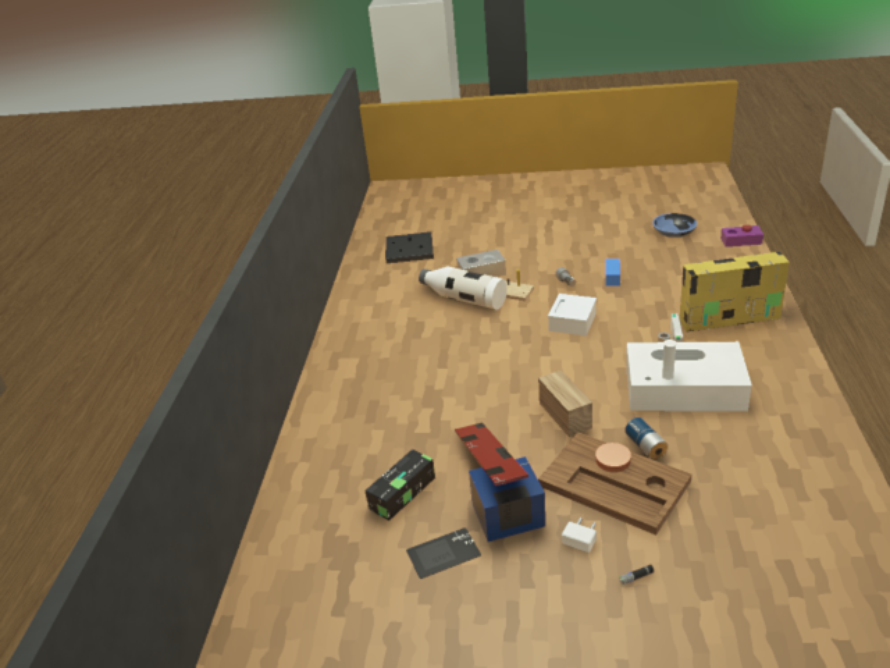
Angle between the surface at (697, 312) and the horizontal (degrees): 90 degrees
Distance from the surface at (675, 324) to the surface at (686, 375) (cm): 16.7 cm
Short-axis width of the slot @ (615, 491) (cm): 3.8 cm
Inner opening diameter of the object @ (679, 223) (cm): 8.2 cm
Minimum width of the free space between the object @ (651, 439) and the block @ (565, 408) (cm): 5.1 cm
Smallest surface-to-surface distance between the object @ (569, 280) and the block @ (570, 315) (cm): 6.9 cm
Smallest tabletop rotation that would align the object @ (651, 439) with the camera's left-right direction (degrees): 67 degrees
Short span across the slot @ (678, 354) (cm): 2.9 cm
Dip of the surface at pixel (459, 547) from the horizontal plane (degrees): 0 degrees
